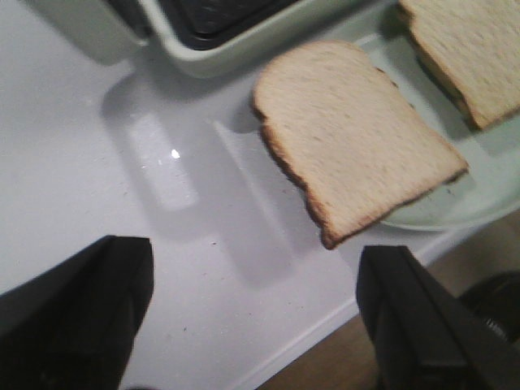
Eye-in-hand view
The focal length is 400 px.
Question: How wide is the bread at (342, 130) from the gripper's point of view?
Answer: 96 mm

